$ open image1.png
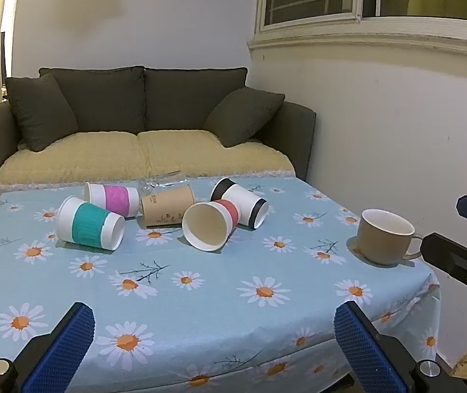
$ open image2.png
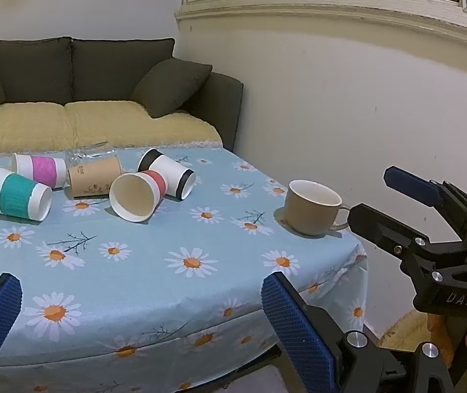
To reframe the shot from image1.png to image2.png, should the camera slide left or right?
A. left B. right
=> B
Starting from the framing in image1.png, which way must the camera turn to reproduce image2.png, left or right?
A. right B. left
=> A
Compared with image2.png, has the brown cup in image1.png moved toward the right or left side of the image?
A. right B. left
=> A
